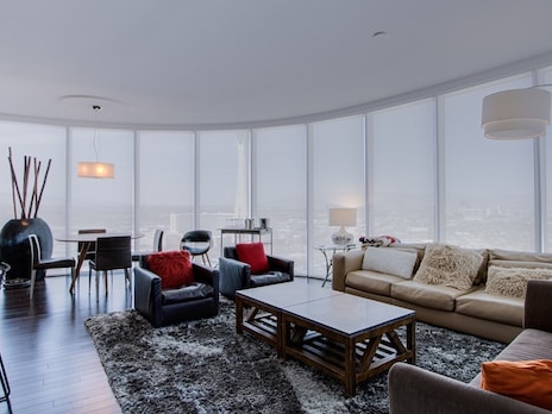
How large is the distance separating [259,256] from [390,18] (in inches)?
132

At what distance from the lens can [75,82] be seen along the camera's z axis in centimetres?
472

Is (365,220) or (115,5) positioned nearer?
(115,5)

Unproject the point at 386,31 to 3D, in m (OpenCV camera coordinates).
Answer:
(1.01, -1.61, 3.17)

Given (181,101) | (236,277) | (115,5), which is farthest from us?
(181,101)

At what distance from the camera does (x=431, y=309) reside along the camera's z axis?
3.65 metres

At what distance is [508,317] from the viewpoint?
3.02 meters

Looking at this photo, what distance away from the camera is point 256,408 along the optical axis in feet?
7.65

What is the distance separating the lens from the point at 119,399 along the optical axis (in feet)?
8.33

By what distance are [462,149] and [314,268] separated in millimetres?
3205

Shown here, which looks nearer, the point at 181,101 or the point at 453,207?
the point at 453,207

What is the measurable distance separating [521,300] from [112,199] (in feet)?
22.4

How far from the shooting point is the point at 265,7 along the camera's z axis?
283 centimetres

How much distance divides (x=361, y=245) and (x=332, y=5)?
3419 mm

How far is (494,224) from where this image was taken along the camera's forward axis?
14.0ft

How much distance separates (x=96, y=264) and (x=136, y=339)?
1.94 metres

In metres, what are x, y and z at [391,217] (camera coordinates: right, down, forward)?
(1.80, 0.15, 5.43)

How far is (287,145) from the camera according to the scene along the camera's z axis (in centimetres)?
682

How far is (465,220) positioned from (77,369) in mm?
4477

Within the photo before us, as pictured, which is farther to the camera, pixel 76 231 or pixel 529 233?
pixel 76 231

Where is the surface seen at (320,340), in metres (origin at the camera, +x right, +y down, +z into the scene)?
(0.39, 1.15, 3.12)

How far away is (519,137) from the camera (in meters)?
2.92

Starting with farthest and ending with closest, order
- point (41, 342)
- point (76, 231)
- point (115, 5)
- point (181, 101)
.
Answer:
1. point (76, 231)
2. point (181, 101)
3. point (41, 342)
4. point (115, 5)
